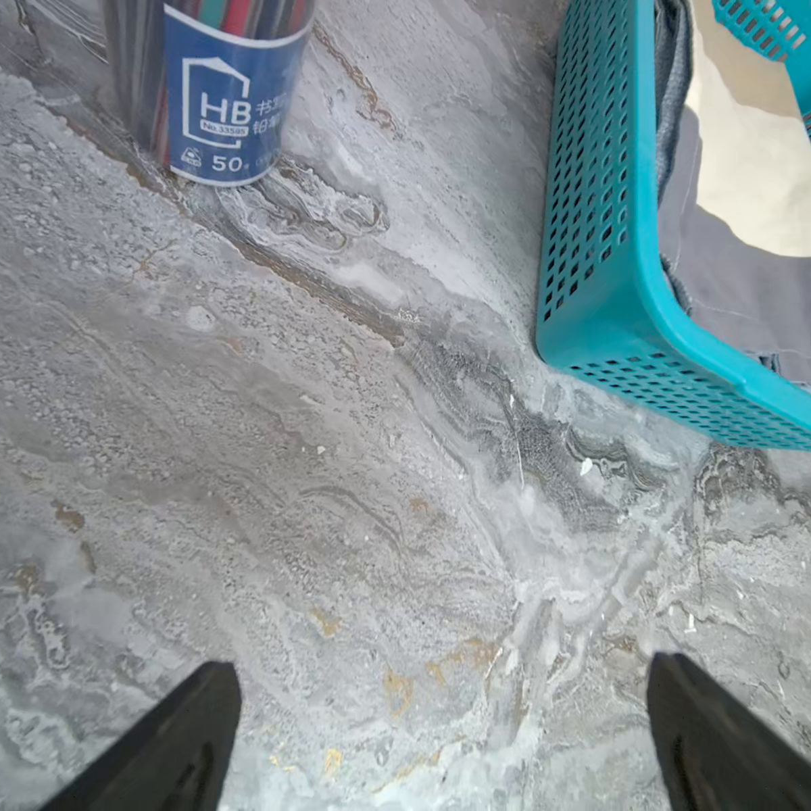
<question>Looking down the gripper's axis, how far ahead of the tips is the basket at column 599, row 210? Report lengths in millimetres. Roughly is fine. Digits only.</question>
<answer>179</answer>
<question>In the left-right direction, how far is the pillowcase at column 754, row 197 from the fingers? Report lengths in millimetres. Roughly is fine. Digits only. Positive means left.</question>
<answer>-204</answer>
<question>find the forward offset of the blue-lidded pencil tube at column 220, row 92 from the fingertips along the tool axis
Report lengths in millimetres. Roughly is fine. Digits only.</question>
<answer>125</answer>
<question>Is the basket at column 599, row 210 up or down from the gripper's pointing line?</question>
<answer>up</answer>
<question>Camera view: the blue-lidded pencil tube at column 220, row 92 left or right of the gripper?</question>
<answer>left</answer>
